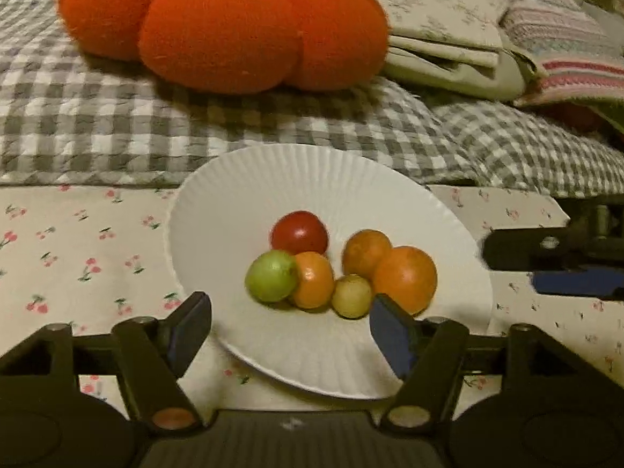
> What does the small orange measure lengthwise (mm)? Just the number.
34
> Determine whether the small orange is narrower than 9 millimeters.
no
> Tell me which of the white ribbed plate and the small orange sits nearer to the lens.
small orange
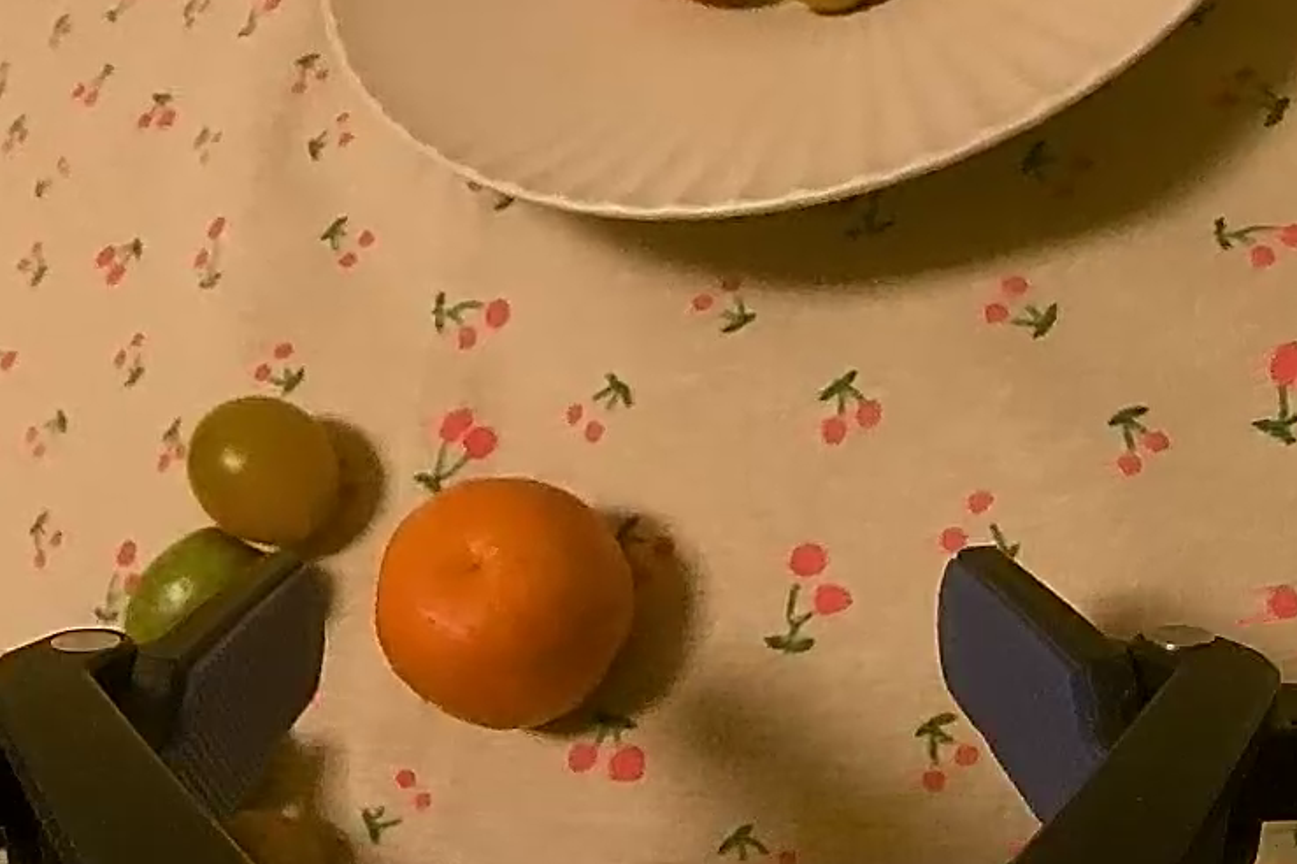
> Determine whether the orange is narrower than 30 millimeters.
no
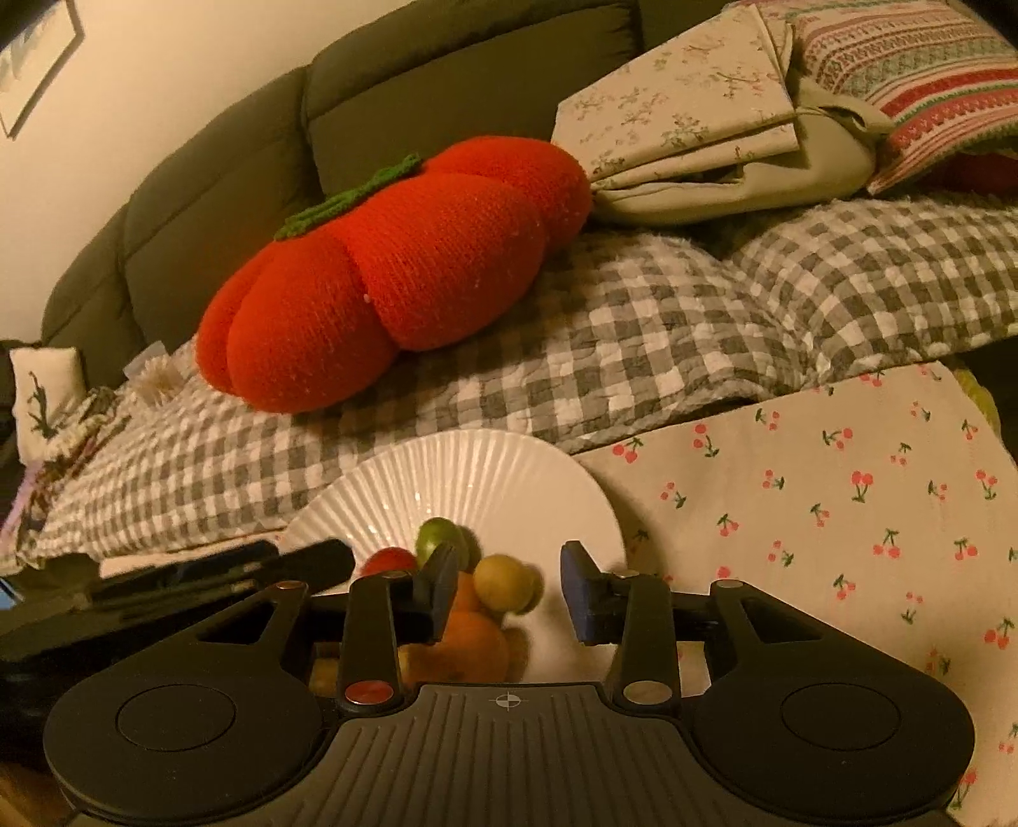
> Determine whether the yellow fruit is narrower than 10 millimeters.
no
